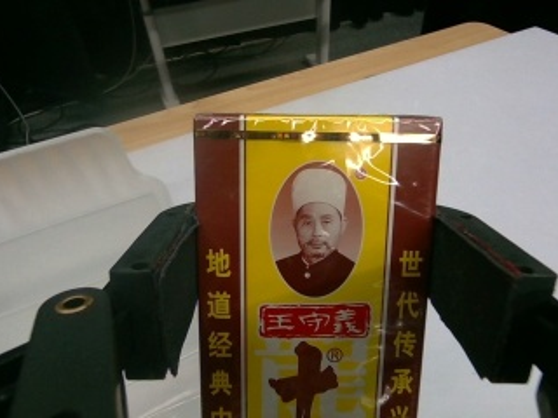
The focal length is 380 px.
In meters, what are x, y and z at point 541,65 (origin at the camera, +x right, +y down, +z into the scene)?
(0.305, -0.167, 0.439)

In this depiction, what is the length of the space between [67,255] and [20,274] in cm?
2.7

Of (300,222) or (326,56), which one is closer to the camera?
(300,222)

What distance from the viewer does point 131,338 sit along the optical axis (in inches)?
2.69

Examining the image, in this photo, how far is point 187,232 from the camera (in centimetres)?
8.4

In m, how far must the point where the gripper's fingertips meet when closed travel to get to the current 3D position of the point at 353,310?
0.029

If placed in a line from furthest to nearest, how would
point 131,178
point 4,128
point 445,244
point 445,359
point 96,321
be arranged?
point 4,128
point 131,178
point 445,359
point 445,244
point 96,321

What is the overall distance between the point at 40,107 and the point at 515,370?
1709mm

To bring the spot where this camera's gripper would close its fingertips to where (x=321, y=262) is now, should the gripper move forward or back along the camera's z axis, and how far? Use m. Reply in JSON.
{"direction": "back", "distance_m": 0.023}

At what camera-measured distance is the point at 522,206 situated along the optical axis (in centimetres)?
29.1

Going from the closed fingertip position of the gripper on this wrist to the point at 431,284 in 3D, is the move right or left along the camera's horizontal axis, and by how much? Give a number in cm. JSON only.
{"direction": "right", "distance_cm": 2.8}

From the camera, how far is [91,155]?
0.231 meters

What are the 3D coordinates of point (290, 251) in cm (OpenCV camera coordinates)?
(0.3, 1.0, 9.0)

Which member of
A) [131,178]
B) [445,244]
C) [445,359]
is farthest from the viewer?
[131,178]

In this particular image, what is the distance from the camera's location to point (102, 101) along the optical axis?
4.872 ft

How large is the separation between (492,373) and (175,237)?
67 mm

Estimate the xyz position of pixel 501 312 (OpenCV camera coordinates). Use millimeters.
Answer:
(40, 19, 68)

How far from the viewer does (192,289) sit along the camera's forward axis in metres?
0.087

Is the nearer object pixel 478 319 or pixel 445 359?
pixel 478 319

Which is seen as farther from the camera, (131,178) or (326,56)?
(326,56)

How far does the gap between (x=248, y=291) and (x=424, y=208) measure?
4.6cm

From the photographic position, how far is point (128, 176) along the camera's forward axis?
24.7cm

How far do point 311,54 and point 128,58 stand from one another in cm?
82.6

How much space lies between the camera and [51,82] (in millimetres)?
1344

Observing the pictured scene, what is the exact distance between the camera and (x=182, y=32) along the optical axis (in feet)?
4.501

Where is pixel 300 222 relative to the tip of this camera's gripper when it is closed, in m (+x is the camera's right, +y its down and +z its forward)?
(-0.004, -0.003, -0.024)
